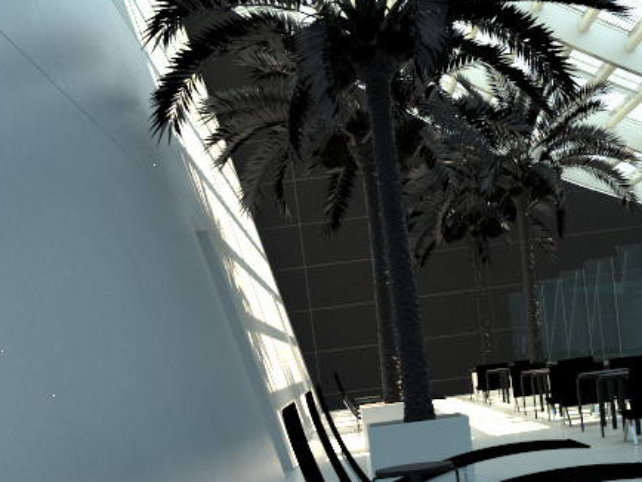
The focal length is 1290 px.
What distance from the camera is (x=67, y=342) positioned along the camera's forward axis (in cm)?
570

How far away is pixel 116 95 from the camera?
11937 mm

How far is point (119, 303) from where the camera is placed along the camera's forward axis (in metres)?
7.54

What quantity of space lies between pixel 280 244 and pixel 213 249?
20898 millimetres

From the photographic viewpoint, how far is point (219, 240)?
18976 mm

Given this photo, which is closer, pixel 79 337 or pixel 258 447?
pixel 79 337

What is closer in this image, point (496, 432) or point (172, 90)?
point (172, 90)

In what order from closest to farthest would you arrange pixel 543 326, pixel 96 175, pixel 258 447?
pixel 96 175 → pixel 258 447 → pixel 543 326

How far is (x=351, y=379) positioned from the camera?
37590 millimetres

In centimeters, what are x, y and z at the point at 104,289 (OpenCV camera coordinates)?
(-119, 27, 723)

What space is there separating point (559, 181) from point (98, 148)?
16.5m

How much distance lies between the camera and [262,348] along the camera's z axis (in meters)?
19.7

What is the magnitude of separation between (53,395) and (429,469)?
419 centimetres

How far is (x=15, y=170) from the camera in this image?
6.07 meters

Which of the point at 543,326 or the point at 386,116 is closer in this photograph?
the point at 386,116

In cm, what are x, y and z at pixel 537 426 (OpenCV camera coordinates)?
(329, 278, 1935)

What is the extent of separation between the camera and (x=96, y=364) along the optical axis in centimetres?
616

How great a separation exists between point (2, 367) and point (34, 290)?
1026 millimetres

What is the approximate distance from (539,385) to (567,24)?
7.00 meters

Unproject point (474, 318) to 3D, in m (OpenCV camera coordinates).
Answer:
(4.45, 2.24, 37.67)

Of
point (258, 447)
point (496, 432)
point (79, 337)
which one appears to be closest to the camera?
point (79, 337)

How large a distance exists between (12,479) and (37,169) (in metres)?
2.84

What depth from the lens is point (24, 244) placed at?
18.4 ft
